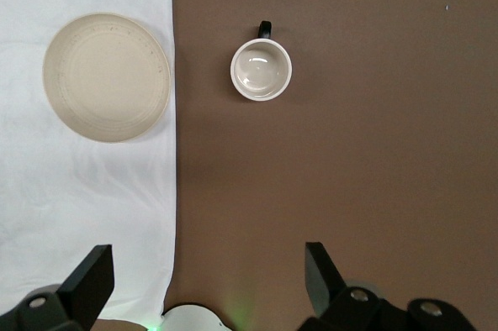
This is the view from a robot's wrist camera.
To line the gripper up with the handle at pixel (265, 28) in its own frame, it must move one hundred eighty-five millimetres up.
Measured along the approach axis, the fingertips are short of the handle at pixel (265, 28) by four hundred three millimetres.
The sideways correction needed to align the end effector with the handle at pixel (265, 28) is seventy-two millimetres right.
